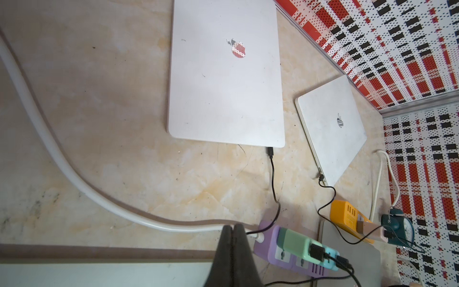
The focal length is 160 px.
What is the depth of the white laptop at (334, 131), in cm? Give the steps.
Real size ≈ 21.1 cm
Opposite edges: (319, 86), (347, 166)
Size in pixels = √((347 - 319)² + (166 - 86)²) = 85 px
Distance = focal length × real size / size in pixels = 160 × 21.1 / 85 = 39.7 cm
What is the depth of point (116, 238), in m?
0.164
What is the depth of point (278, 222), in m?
0.288
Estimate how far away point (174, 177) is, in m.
0.204
